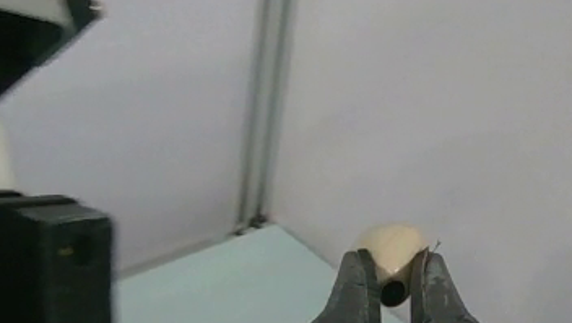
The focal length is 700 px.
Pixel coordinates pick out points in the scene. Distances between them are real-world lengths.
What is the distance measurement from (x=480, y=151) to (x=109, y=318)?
0.520m

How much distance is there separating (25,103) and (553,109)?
0.476 metres

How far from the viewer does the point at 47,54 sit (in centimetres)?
16.1

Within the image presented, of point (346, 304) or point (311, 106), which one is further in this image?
point (311, 106)

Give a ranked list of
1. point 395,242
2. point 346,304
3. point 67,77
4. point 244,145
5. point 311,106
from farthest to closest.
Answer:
point 244,145
point 311,106
point 67,77
point 395,242
point 346,304

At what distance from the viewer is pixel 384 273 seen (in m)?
0.128

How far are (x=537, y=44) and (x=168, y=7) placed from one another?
36.9 cm

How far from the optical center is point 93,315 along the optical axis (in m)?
0.169

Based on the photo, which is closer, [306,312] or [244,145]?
[306,312]

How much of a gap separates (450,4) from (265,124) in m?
0.305

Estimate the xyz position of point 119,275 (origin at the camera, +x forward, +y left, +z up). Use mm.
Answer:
(829, 184, -130)

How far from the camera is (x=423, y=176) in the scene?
701 millimetres

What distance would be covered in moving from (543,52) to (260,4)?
1.137ft

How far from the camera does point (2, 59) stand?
0.514ft

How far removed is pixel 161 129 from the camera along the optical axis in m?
0.799

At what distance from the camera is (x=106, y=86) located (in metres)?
0.732

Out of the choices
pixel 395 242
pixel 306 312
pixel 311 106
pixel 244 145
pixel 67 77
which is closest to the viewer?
pixel 395 242

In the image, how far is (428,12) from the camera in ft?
2.153

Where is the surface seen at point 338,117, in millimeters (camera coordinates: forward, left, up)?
(780, -62, 48)

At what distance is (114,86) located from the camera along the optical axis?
737 mm

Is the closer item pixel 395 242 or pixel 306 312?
pixel 395 242

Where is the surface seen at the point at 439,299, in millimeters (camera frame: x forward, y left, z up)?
(110, -25, -22)

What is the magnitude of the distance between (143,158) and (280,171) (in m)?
0.167
